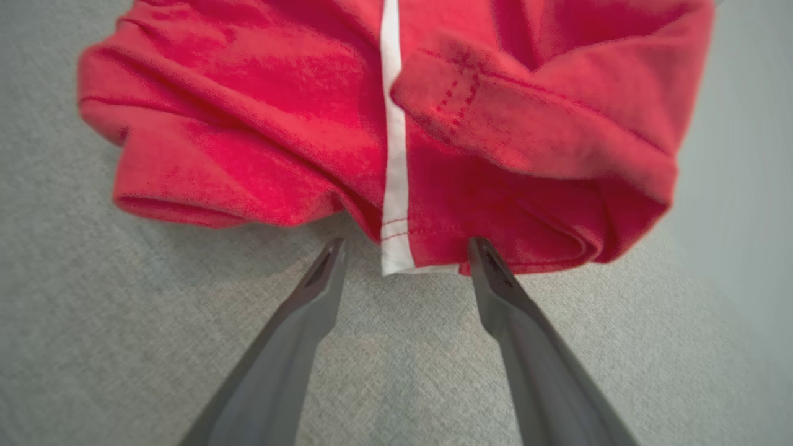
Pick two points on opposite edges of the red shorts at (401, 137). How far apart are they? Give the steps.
Real span ≈ 14.4 cm
Endpoints: (106, 137), (683, 137)
Span in pixels = 683 - 106 = 577 px
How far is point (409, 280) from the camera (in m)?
0.15
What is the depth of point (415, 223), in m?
0.10
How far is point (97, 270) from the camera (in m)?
0.10
